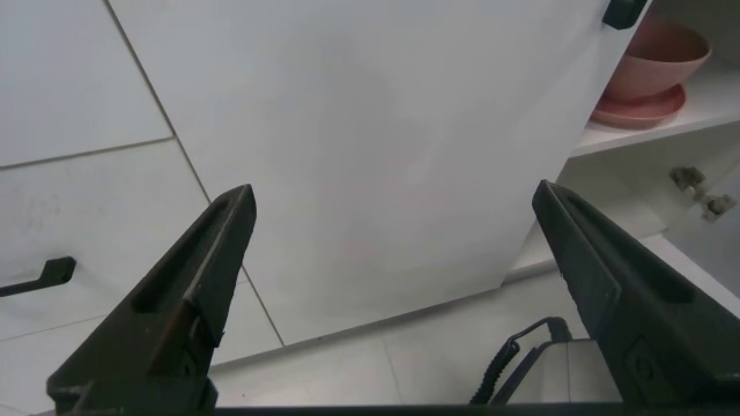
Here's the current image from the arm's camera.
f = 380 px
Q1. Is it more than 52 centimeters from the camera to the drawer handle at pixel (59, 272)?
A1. no

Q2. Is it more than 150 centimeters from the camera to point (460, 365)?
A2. no

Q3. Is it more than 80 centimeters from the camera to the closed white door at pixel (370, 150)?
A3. no

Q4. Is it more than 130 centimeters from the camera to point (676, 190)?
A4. no

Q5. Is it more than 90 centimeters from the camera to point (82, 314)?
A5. no

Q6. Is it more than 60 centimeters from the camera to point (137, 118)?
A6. no

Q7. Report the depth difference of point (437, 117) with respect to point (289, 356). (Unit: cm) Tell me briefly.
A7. Something like -37.4 centimeters.

